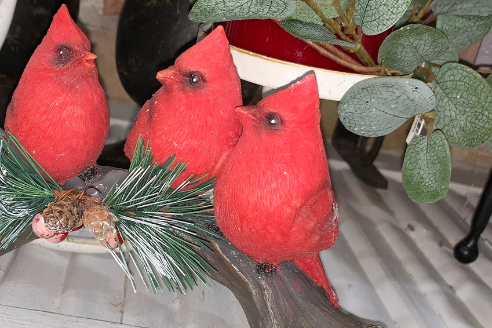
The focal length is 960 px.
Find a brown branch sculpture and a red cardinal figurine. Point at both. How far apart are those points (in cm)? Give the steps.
Brown branch sculpture: pixel (262, 303), depth ≈ 48.0 cm
Red cardinal figurine: pixel (280, 183), depth ≈ 44.5 cm
Difference in the image plane ≈ 5.8 cm
Depth difference = 48.0 − 44.5 = 3.5 cm
Distance = √(difference in the image plane² + depth difference²) = √(5.8² + 3.5²) = 6.8 cm
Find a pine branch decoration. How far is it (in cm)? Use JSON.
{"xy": [109, 220], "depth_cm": 45.3}
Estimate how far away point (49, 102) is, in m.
0.467
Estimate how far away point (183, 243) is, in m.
0.467
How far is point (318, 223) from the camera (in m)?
0.453
